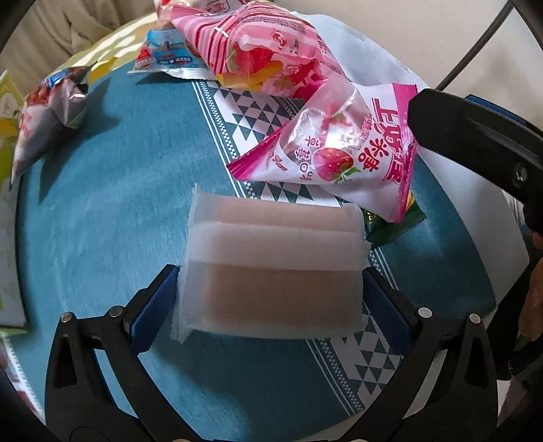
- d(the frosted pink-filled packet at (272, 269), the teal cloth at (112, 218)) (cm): 10.7
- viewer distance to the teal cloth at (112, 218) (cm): 10.8
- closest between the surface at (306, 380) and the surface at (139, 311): surface at (139, 311)
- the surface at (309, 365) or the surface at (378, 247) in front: surface at (309, 365)
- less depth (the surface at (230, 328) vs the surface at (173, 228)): surface at (230, 328)
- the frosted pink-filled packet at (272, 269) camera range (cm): 9.5
